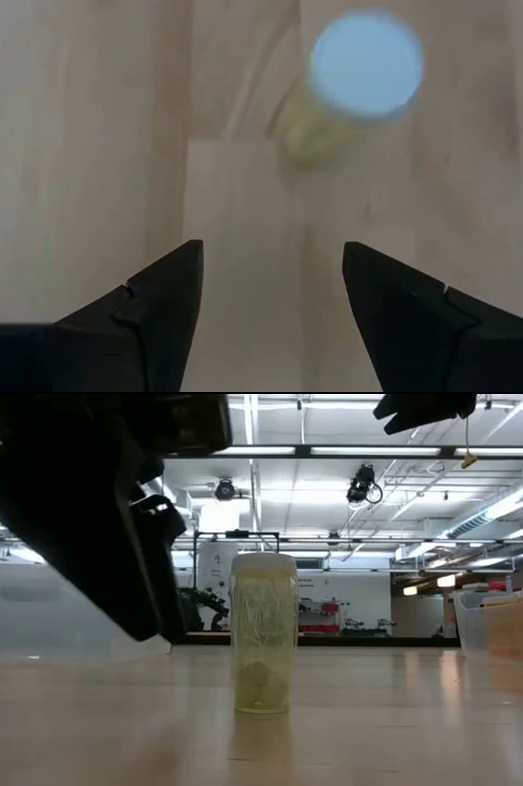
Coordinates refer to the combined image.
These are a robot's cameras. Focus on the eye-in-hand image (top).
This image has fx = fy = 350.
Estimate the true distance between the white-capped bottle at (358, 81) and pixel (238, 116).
About 67 mm.
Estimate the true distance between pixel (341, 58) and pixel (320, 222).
About 70 mm.
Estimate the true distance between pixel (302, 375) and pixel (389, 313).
About 65 mm.
